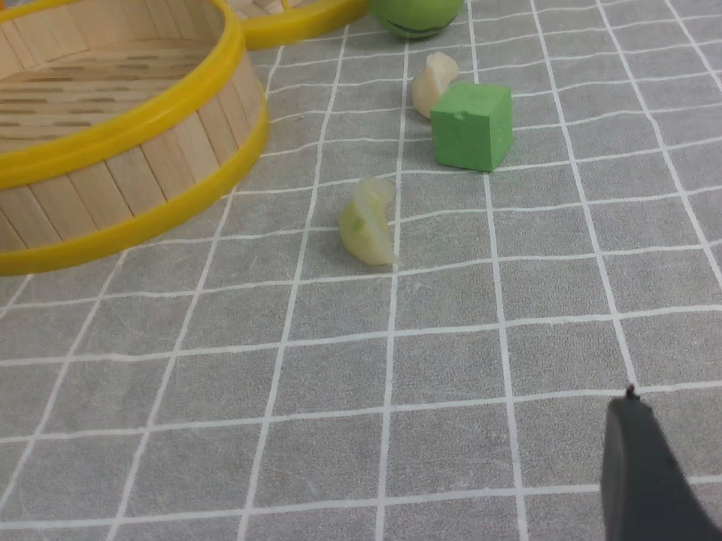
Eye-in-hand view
1. How wide should I open the fingers to get around the greenish dumpling located at <368, 222>? Answer in inches. Return JSON.
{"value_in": 1.0}
